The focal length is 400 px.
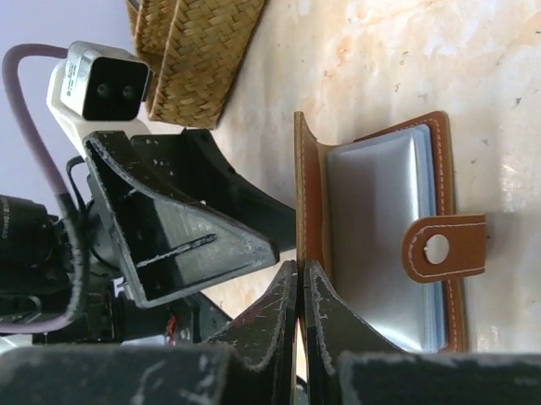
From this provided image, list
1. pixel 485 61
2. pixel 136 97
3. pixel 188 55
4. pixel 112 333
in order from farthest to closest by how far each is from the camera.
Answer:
pixel 112 333, pixel 188 55, pixel 136 97, pixel 485 61

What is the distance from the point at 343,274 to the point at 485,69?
111 millimetres

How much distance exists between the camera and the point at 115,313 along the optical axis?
484 millimetres

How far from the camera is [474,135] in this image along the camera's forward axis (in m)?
0.149

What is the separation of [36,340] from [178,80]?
302 millimetres

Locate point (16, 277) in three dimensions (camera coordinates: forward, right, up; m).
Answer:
(0.271, -0.161, -0.048)

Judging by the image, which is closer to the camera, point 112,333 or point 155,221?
point 155,221

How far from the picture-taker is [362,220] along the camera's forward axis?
187 mm

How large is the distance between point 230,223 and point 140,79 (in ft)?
0.426

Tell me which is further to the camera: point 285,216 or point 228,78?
point 228,78

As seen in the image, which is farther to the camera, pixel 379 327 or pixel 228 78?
pixel 228 78

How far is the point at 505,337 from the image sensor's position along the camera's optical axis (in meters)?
0.139

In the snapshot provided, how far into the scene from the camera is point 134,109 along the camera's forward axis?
0.281 metres

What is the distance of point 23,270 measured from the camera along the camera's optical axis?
27.0cm

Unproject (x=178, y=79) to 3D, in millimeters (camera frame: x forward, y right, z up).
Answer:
(327, -71, 97)

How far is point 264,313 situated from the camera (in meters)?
0.093

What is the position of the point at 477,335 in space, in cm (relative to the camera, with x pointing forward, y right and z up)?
(15.0, 8.2, -5.3)

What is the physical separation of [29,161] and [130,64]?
21.53 inches

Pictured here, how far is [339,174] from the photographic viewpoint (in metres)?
0.202

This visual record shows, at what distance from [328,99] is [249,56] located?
11.9 centimetres

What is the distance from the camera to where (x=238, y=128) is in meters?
0.348

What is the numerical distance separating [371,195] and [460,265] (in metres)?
0.056

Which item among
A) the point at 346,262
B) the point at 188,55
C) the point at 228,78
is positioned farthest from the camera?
the point at 228,78
